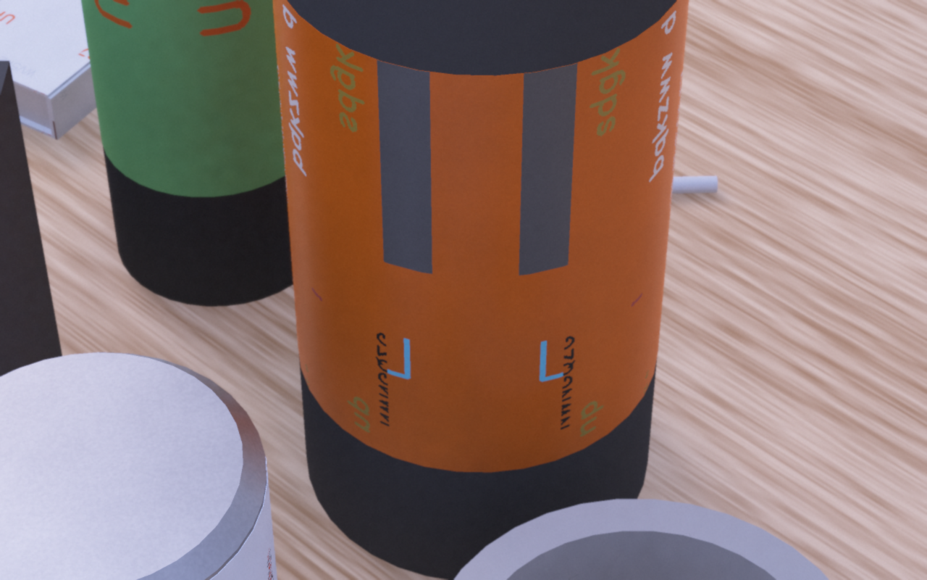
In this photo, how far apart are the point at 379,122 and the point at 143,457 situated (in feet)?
0.285

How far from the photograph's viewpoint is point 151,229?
584 mm

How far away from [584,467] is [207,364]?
122 mm

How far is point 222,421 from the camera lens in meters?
0.400

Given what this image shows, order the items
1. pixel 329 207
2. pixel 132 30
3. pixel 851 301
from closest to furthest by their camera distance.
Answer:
pixel 329 207
pixel 132 30
pixel 851 301

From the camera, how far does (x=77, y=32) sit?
66.1 centimetres

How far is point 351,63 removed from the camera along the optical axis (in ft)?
1.409

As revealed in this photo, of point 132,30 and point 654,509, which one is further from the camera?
point 132,30

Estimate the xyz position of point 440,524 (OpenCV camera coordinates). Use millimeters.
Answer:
(-5, 56, 515)

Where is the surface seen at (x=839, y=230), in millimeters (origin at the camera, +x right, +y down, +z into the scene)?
(107, -17, 621)

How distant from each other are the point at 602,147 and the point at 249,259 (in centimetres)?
17.0

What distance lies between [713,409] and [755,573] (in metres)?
0.102

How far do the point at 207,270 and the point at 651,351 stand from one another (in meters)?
0.138

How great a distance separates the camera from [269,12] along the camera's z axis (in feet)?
1.768

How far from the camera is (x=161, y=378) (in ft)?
1.338

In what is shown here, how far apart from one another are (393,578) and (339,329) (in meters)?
0.075

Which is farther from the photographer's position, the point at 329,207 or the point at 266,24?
the point at 266,24

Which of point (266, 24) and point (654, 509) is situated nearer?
point (654, 509)

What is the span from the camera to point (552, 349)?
0.477m

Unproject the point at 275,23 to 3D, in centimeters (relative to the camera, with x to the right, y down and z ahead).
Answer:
(-3.9, -5.6, 45.6)

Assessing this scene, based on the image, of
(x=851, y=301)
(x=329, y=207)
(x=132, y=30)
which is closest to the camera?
(x=329, y=207)

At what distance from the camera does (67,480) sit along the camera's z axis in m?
0.389

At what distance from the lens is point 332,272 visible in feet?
1.563
